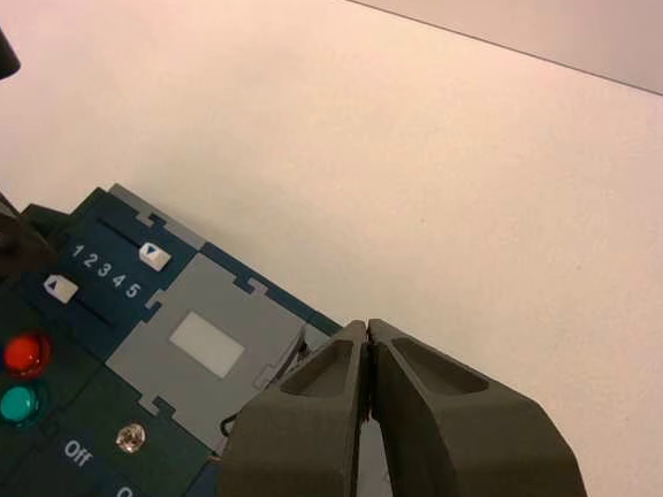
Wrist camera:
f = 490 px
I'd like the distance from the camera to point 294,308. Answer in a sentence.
The distance between the camera and point 294,308 comes out to 33.8cm.
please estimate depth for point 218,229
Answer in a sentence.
From the lens, point 218,229 is about 46.9cm away.
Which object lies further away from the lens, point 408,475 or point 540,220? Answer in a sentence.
Of the two, point 408,475 and point 540,220, the farther is point 540,220.
